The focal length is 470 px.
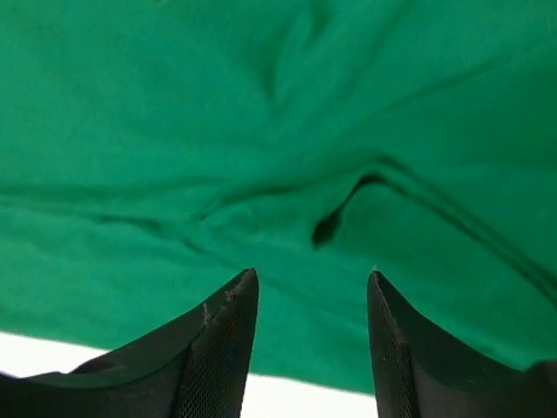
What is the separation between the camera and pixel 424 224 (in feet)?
0.64

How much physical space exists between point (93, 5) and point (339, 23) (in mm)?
106

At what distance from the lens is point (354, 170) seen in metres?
0.20

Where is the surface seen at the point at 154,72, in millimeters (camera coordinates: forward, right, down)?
(210, -52, -58)

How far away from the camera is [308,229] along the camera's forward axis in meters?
0.22

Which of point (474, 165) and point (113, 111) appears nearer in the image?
point (474, 165)

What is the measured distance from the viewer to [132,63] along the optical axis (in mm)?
211

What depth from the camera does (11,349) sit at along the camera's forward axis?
33.5 centimetres

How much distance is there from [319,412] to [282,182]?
14.4cm

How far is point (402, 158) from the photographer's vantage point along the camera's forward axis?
0.618ft

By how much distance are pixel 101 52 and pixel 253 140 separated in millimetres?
77

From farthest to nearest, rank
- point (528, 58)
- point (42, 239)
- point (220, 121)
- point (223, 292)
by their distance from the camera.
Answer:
1. point (42, 239)
2. point (220, 121)
3. point (528, 58)
4. point (223, 292)

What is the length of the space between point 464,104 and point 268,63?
0.256ft

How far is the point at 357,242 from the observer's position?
0.21 m

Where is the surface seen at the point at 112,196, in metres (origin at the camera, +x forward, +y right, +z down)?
(0.247, -0.083, -0.006)

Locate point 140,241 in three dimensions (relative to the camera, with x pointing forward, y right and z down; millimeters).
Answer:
(253, -71, 17)

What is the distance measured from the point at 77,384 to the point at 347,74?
0.15 meters

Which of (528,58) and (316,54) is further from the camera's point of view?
(316,54)

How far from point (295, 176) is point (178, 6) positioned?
0.269ft

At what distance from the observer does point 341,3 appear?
0.17m

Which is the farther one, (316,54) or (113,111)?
(113,111)

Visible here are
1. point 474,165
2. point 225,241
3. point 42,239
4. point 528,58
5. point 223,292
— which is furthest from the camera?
point 42,239

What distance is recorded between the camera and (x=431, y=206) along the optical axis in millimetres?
192
